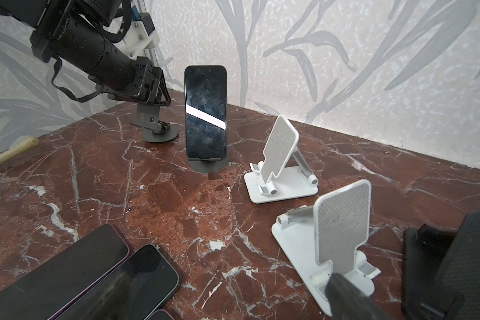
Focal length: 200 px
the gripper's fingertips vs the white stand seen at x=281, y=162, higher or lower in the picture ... Lower.
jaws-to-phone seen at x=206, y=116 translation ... 0.038 m to the left, 0.011 m up and 0.275 m forward.
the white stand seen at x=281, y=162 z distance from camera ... 0.271 m.
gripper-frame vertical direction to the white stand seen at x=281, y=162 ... Down.
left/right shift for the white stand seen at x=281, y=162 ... 0.072 m to the right.
